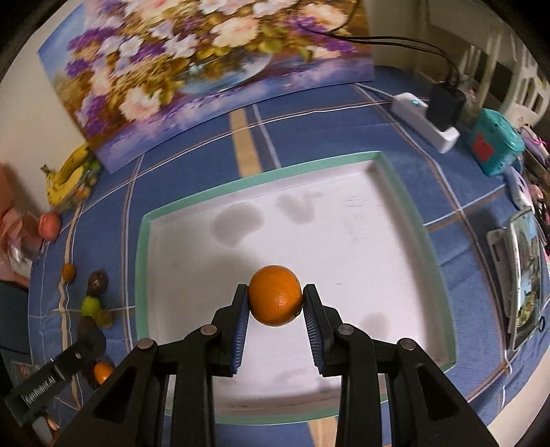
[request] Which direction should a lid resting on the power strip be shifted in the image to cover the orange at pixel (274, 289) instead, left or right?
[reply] left
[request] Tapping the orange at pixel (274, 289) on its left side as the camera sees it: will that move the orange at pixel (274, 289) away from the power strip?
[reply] no
